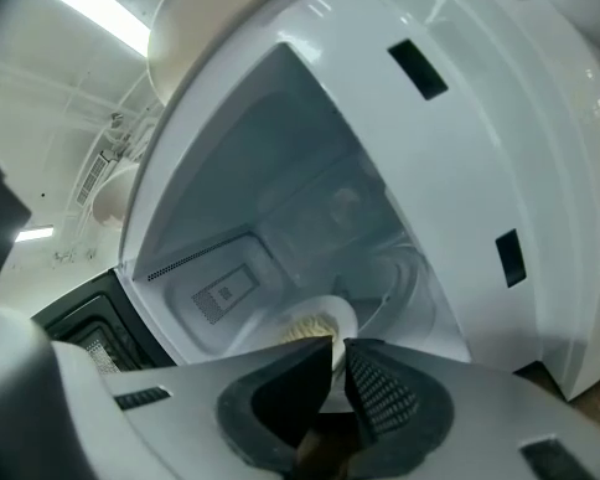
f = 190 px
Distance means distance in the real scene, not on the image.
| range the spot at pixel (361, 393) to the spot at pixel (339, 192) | 0.286 metres. |
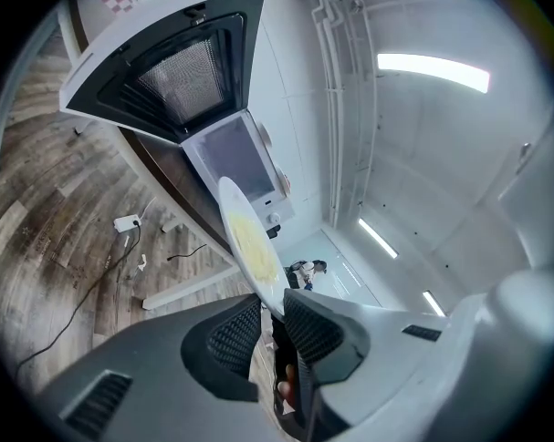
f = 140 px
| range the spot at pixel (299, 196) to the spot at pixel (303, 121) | 1.761 metres. |
